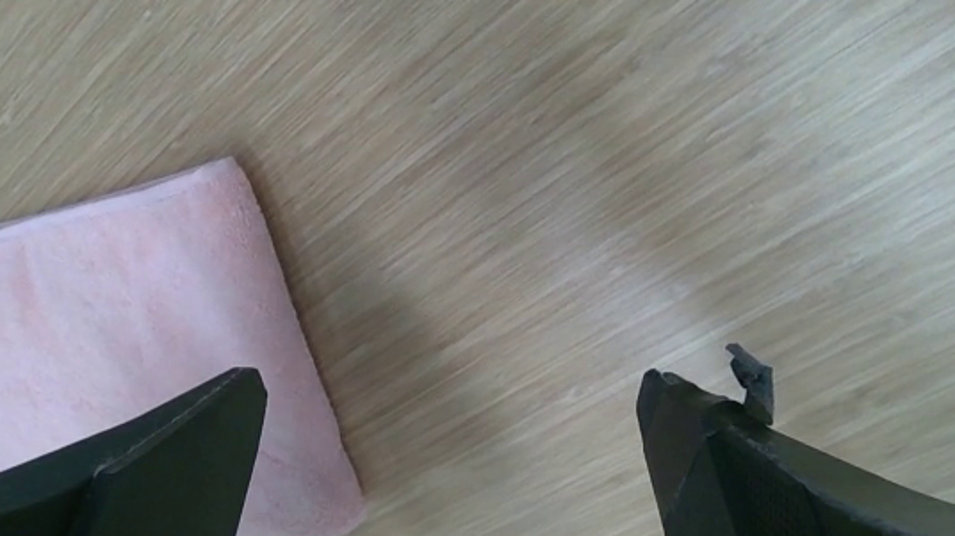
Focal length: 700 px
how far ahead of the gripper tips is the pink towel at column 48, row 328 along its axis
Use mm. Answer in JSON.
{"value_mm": 143}

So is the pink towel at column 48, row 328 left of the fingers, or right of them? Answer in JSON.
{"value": "left"}

